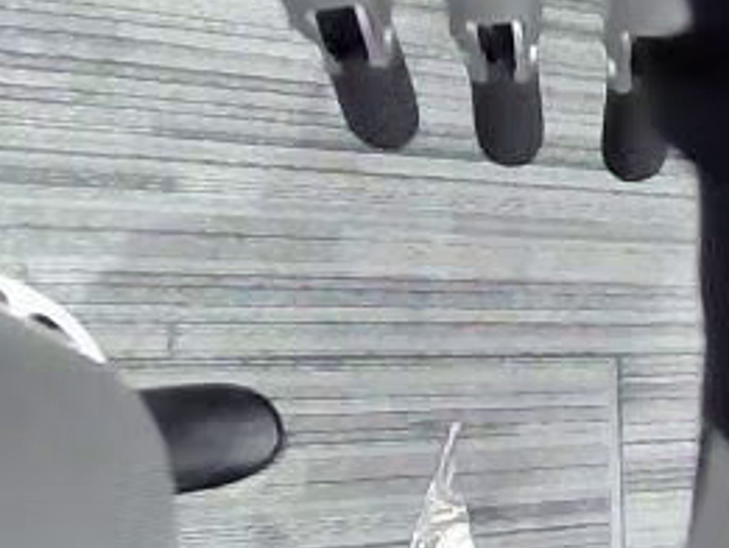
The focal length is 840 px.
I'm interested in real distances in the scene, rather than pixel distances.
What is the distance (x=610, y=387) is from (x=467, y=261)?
0.453 feet

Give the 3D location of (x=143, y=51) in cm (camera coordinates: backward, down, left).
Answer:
(-56.7, -13.0, 12.5)

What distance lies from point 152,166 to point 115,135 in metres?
0.025

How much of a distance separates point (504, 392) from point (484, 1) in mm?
433

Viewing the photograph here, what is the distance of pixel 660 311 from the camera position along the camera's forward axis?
598 mm

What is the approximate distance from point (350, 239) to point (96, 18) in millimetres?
189

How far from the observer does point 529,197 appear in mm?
592

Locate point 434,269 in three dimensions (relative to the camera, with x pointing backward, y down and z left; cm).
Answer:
(-57.6, -0.3, -4.6)

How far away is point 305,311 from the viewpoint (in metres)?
0.560

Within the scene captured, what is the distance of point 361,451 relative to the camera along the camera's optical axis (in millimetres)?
554

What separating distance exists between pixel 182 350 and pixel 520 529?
24.6 cm

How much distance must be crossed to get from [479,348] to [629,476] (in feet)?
0.487

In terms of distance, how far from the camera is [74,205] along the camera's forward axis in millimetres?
551

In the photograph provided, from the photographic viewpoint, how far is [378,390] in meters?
0.561

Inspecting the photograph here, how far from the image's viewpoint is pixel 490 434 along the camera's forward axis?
568mm

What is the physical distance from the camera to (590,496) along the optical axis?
573 millimetres

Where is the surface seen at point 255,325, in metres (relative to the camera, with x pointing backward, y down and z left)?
(-0.555, 0.033, 0.065)

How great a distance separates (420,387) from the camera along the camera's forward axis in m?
0.565
